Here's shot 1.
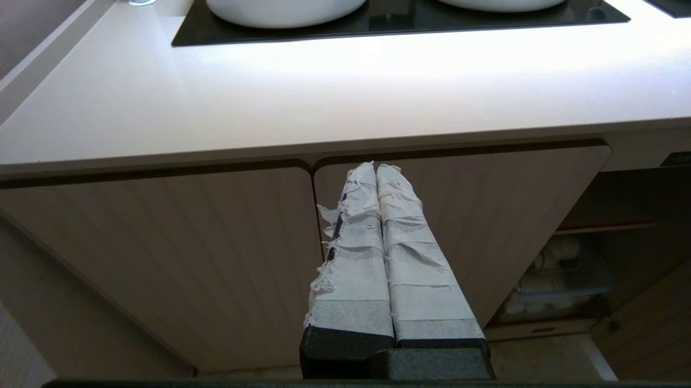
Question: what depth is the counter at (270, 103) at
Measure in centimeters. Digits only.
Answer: 49.5

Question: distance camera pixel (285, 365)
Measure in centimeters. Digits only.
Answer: 110.5

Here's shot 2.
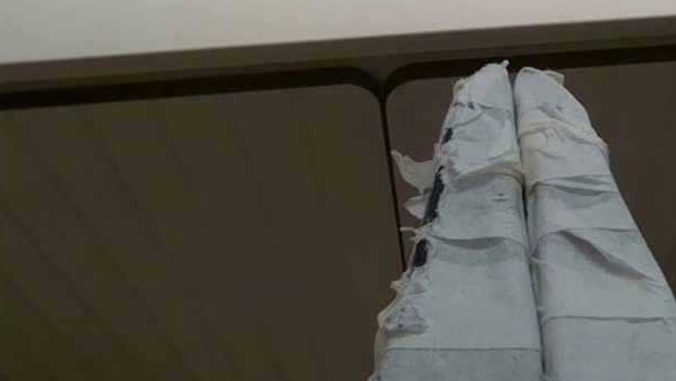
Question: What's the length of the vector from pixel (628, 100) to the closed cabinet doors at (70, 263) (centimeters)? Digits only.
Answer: 46.3

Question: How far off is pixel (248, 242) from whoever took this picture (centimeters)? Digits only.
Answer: 61.2

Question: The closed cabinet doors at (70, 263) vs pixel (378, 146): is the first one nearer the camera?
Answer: Nope.

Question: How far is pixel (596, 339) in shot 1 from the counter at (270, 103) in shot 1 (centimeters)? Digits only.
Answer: 129.5

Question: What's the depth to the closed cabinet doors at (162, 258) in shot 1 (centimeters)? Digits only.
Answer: 60.0

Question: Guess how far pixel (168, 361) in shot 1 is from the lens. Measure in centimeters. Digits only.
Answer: 101.0

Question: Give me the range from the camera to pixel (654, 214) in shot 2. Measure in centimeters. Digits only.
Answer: 58.3

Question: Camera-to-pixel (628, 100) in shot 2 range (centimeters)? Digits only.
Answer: 47.5

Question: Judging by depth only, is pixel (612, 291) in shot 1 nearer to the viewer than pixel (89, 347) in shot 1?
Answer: Nope.

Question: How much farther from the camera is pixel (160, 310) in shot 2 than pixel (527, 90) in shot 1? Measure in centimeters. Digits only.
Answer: 21.0

